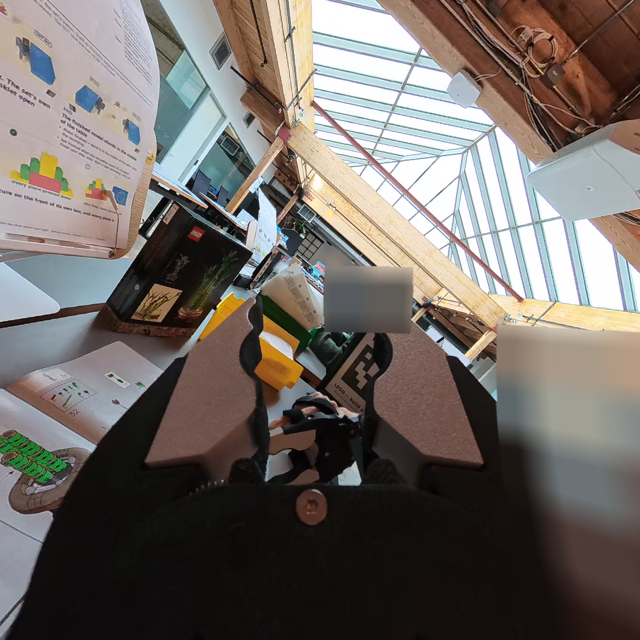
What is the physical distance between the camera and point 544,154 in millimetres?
2129

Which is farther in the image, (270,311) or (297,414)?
(270,311)

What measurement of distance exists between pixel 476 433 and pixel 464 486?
0.015 metres

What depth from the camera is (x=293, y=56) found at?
453.9cm

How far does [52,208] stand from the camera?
13.00 inches

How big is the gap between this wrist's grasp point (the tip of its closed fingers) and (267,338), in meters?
0.679

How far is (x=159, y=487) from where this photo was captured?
0.057 m

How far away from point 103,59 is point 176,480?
504 millimetres

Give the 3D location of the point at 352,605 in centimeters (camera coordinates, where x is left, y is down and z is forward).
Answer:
(-0.5, 4.2, 4.0)

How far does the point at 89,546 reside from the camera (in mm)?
49

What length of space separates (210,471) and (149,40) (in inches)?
24.31

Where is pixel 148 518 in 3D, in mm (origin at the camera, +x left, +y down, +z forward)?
(33, 38, 52)

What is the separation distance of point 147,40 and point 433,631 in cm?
64.5

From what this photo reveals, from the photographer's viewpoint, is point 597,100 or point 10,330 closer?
point 10,330

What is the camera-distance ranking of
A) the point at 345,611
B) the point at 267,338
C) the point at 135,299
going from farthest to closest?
the point at 267,338 > the point at 135,299 > the point at 345,611

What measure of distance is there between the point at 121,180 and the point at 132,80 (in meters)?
0.133

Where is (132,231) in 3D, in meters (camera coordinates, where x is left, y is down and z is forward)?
(0.329, -0.156, 0.471)

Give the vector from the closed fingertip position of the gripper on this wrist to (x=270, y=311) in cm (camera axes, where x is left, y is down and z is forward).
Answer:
(19.9, -1.9, 92.8)

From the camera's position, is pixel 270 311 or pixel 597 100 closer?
pixel 270 311

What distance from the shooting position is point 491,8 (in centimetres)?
184.1

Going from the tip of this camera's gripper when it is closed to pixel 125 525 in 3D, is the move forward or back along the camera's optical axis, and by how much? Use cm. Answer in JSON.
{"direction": "back", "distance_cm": 10.1}

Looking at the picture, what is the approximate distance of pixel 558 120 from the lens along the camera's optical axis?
198.3 cm

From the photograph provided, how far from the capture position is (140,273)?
1.608 feet

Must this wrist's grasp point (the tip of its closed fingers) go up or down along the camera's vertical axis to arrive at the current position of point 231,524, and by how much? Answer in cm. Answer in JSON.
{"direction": "down", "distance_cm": 5.1}

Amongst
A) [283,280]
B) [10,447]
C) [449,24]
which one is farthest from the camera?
[449,24]

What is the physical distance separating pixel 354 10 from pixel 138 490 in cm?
633.5

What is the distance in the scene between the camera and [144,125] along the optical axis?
0.416 metres
